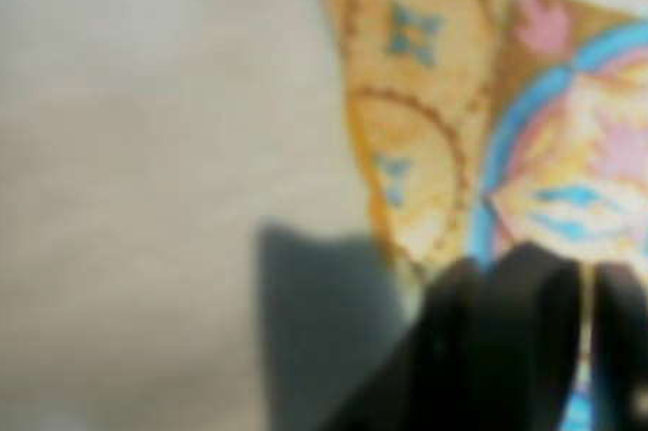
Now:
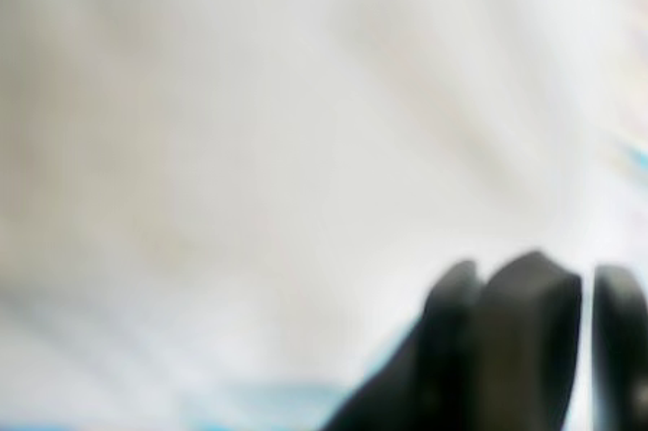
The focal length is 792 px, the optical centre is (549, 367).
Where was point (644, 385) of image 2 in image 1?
on the gripper
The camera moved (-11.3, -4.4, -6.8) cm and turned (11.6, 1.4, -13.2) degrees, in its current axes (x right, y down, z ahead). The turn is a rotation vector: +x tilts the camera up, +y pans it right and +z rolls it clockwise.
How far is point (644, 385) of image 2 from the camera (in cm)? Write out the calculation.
Same point in image 1: it moves with the camera, so can't triangulate
Depth ≈ 9.1 cm
